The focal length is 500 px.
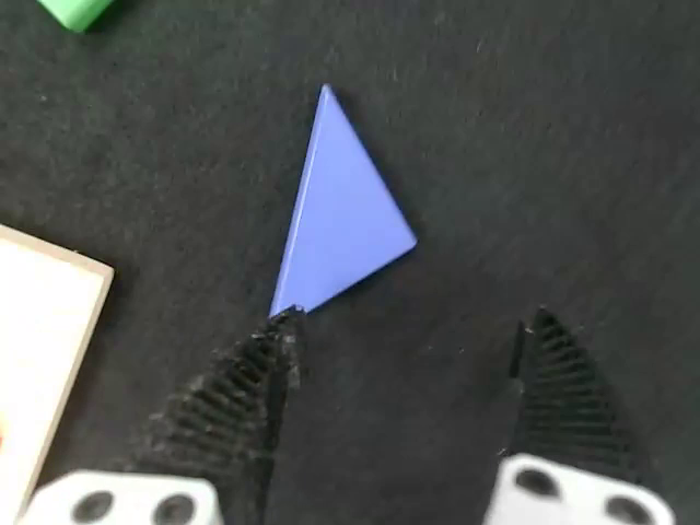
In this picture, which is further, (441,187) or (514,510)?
(441,187)

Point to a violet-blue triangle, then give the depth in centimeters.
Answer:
(340, 213), 13.5 centimeters

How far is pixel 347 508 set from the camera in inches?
6.82

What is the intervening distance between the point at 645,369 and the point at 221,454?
156 millimetres

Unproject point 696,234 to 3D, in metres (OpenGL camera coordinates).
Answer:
(0.116, 0.007, -0.163)

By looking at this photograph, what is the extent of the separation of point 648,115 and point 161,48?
0.461ft

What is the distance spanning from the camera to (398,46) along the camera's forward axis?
135 millimetres

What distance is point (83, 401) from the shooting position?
0.15 m

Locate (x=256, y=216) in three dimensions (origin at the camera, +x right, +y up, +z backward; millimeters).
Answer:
(-25, 11, -142)

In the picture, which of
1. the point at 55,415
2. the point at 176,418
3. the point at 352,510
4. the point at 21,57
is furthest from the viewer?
the point at 352,510

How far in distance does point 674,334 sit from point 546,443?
120 mm

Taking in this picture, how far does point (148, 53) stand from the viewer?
12.8 centimetres

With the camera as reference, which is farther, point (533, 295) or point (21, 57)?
point (533, 295)

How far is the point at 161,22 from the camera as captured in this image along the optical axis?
0.13 m

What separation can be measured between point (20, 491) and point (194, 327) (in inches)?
3.02

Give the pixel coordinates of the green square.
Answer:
(71,12)

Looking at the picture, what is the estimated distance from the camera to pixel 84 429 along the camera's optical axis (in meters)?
0.15

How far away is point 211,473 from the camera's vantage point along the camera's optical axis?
0.263ft

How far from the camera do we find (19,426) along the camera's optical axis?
0.15 metres
